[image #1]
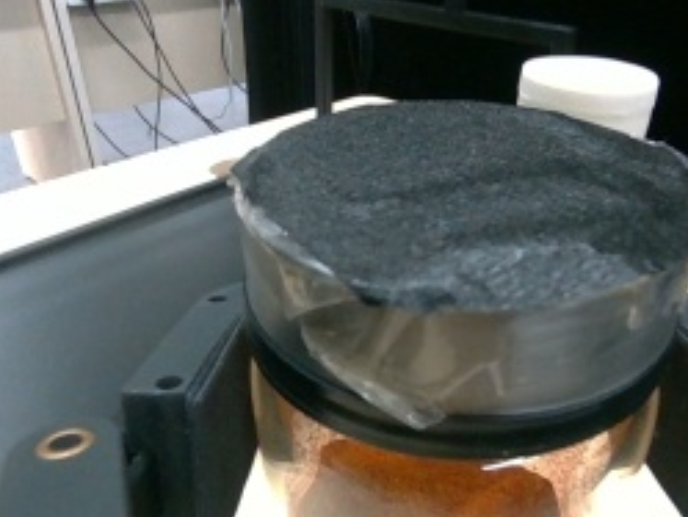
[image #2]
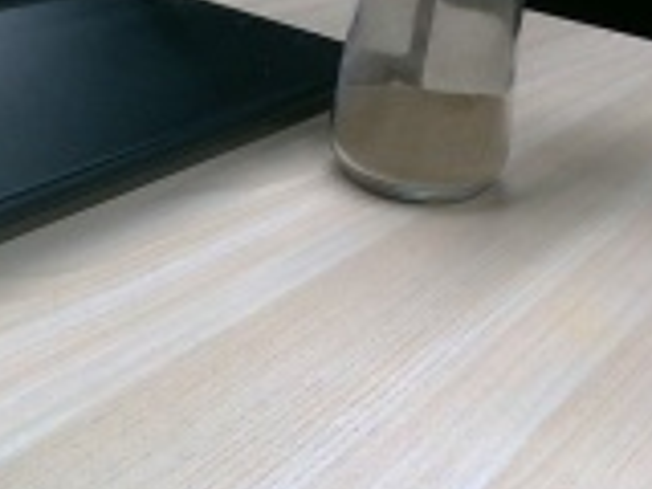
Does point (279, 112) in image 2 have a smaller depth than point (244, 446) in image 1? no
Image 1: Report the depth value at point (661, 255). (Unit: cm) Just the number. 5.8
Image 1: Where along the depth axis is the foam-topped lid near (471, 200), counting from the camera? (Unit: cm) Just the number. 6.8
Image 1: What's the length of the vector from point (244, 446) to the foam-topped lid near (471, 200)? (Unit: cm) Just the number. 5.0
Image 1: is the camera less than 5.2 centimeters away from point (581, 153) no
